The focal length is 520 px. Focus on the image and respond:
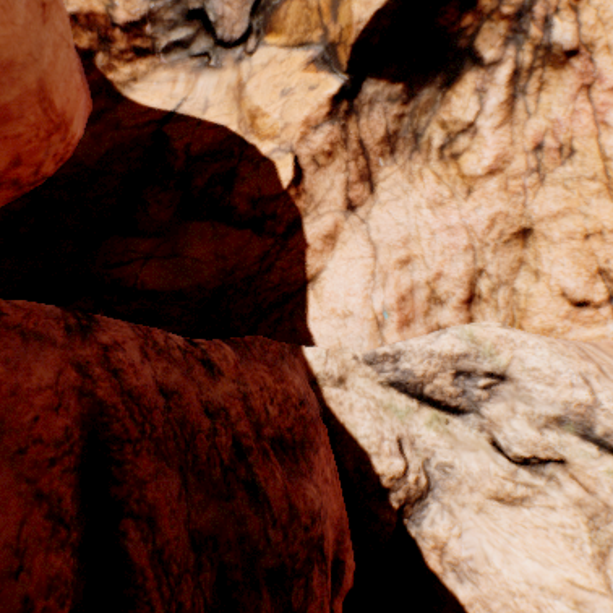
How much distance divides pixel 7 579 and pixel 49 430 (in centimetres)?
139

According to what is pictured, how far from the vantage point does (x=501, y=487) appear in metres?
9.74

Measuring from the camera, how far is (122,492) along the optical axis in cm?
530

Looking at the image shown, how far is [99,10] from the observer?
12804 millimetres

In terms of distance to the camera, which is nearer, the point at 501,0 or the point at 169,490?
the point at 169,490

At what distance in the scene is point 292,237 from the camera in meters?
11.2

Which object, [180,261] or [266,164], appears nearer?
[180,261]

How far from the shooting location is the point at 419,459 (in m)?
9.95

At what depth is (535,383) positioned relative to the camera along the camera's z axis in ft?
32.0

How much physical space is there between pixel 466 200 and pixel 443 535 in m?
7.62

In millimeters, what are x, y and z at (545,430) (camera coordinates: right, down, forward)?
(4045, 2095, 9508)

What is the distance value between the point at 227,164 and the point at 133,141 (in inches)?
95.3

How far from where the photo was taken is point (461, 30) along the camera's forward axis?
41.7 feet

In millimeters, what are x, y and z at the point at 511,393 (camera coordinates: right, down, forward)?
(3650, 1534, 9917)

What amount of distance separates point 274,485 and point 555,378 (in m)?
5.86

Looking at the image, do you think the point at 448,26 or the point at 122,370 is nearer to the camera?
the point at 122,370

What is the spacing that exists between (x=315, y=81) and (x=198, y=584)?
35.9 ft

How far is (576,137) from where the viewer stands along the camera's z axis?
42.9 ft

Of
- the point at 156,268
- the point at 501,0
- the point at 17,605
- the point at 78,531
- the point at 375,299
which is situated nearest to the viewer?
the point at 17,605

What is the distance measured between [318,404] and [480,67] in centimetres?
975

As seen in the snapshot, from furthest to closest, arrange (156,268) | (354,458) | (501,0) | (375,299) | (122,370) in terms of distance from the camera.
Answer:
1. (501,0)
2. (375,299)
3. (156,268)
4. (354,458)
5. (122,370)

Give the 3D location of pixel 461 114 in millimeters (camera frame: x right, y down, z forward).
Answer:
(3922, -4988, 13576)

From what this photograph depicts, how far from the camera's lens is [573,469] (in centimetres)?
940
